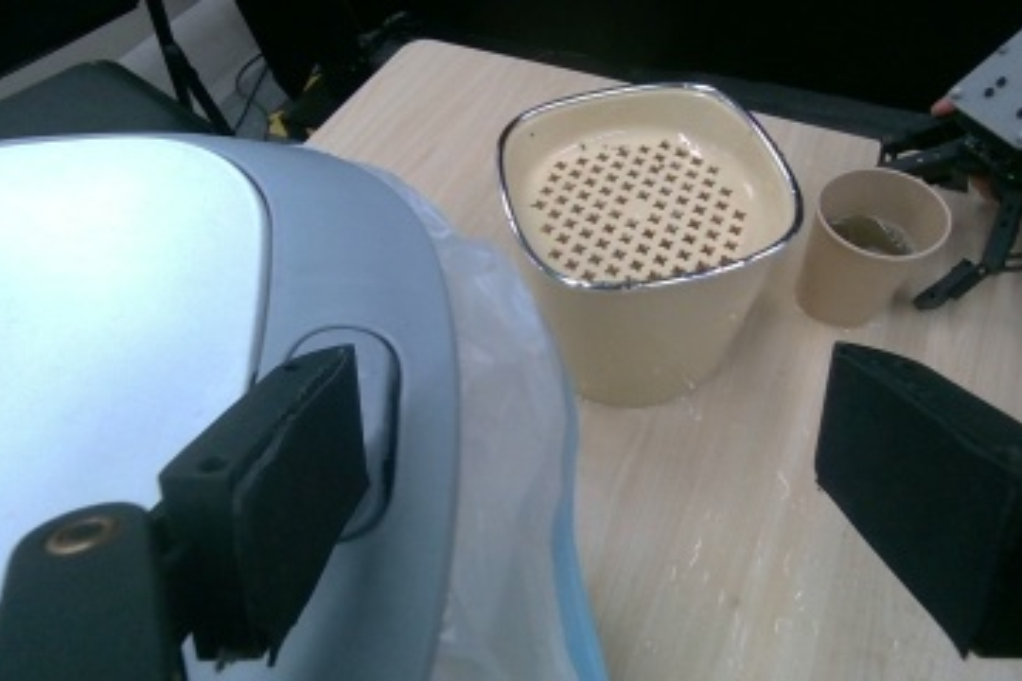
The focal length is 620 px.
Does the cup at (884, 219) measure less than 0.04 m from side to side? True or false? false
Estimate how far from the lens the cup at (884, 219) is. 0.390 m
